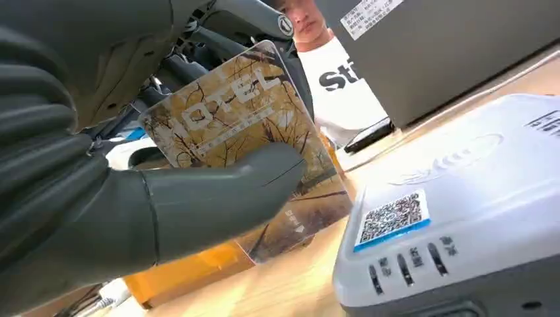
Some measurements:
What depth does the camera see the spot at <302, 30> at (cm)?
80 centimeters.

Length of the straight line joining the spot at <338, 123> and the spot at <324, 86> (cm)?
12 centimeters.

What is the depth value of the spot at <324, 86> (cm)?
80 centimeters.

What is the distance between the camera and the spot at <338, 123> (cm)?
76 centimeters.

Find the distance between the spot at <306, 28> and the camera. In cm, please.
80 centimeters.

